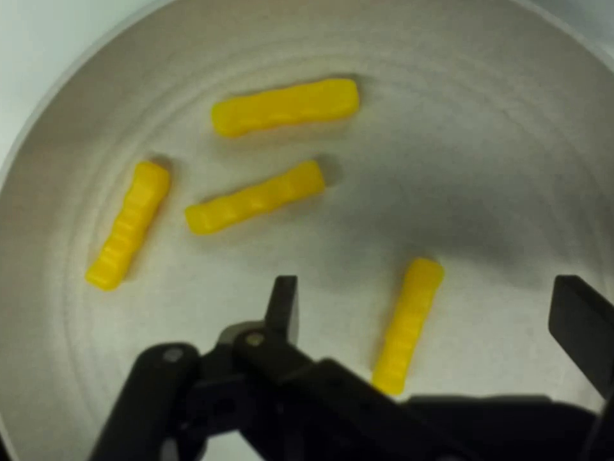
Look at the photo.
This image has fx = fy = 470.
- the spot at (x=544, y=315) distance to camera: 174 millimeters
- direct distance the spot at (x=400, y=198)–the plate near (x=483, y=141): 36 millimeters
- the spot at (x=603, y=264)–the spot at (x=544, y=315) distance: 28 millimeters
